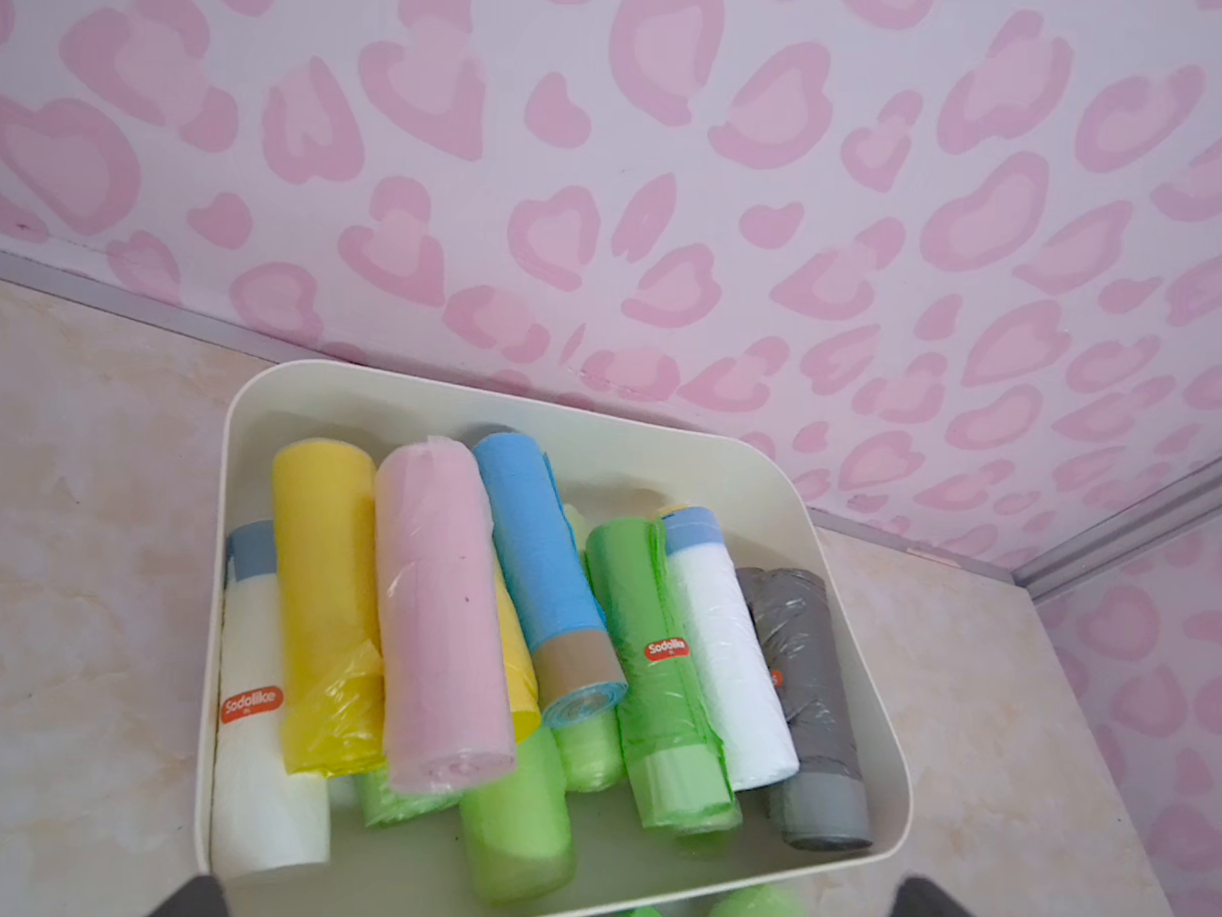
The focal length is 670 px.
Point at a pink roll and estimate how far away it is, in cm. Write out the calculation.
Position in the image: (449, 711)
Endpoints: (380, 621), (497, 609)
Size in pixels = sqrt((497 - 380)^2 + (621 - 609)^2) = 118 px
Physical size ≈ 4.4 cm
Depth = focal length * physical size / size in pixels = 670 * 4.4 / 118 = 25.0 cm
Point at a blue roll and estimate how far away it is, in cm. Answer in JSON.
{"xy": [582, 680], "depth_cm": 30.2}
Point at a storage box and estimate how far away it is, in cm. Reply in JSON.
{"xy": [615, 480], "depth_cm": 46.5}
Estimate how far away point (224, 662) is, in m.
0.291
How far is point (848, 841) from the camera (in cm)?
34.2
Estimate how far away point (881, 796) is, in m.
0.371
